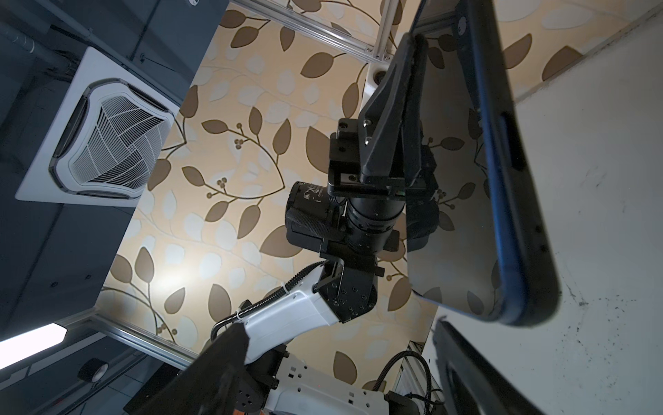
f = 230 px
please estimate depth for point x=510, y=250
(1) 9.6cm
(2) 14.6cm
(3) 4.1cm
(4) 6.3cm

(4) 6.3cm

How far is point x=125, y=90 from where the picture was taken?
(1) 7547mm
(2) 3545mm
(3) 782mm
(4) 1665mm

(4) 1665mm

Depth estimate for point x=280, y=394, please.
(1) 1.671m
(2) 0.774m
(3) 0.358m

(3) 0.358m

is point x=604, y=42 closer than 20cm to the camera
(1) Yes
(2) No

(2) No

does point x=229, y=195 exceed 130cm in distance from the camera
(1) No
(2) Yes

(1) No

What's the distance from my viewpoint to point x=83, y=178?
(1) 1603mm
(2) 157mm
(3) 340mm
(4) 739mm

(1) 1603mm

